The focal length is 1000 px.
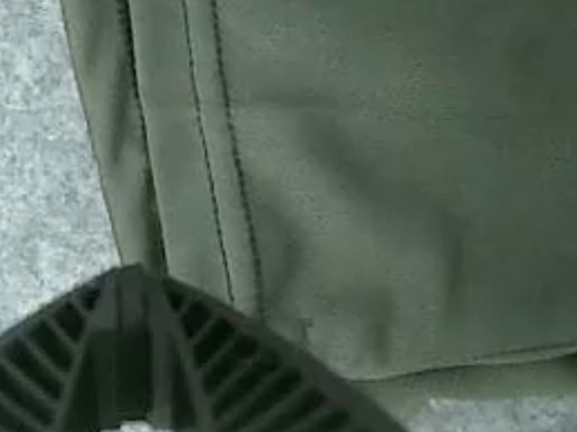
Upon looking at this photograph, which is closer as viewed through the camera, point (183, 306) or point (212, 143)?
point (183, 306)

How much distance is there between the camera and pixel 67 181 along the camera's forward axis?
221 mm

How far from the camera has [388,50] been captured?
0.211 m

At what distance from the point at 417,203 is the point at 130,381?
0.336 feet

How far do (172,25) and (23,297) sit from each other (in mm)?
71

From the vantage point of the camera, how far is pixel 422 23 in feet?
0.691

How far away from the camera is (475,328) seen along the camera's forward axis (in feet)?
0.682

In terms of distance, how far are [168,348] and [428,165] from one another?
108mm

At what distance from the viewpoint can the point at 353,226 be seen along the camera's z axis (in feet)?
0.684

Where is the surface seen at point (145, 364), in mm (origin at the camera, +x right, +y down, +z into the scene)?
(-17, 18, 121)

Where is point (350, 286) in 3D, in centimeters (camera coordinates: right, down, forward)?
(1.2, 1.4, 20.7)

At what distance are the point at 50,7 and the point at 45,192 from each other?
0.135ft

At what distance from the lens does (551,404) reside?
23.6cm

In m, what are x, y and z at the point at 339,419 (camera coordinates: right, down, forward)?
(0.005, 0.020, 0.103)

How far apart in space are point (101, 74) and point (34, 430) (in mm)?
124

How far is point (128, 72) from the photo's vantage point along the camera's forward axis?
208 millimetres

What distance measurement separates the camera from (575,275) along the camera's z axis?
21.1 cm

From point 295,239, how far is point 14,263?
0.216ft

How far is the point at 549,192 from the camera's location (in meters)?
0.212

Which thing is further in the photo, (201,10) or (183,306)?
(201,10)

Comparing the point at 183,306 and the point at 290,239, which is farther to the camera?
the point at 290,239
